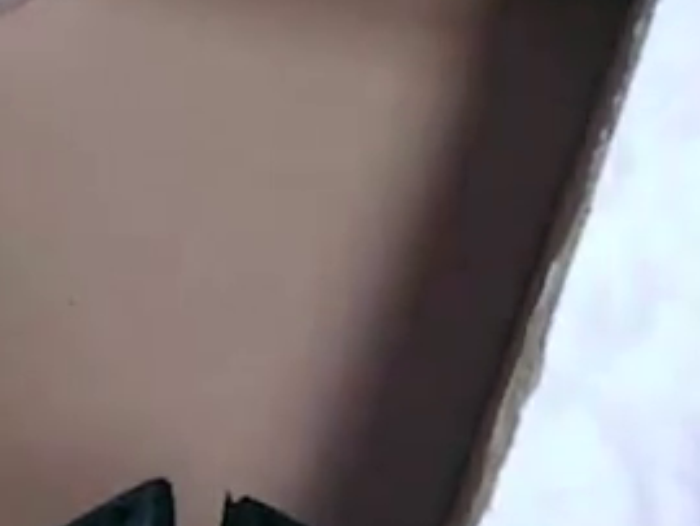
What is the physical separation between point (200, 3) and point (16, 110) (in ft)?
0.142

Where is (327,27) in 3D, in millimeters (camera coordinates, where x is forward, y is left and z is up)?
(237, 5, 46)

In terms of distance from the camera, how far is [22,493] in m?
0.185

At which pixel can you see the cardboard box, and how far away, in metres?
[545,167], 0.218 metres

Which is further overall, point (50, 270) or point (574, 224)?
point (50, 270)

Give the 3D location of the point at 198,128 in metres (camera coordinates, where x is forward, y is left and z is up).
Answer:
(0.225, 0.029, 0.026)

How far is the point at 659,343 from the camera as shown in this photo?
19.9cm

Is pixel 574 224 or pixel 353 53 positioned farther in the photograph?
pixel 353 53

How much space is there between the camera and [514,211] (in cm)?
21.3

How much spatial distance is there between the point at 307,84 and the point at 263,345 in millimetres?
58

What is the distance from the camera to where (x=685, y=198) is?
21.5 centimetres

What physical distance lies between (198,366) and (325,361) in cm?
2.2

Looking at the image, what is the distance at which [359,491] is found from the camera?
184 mm

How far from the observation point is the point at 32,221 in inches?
8.46

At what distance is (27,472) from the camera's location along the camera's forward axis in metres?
0.187

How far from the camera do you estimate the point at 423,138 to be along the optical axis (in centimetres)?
22.2
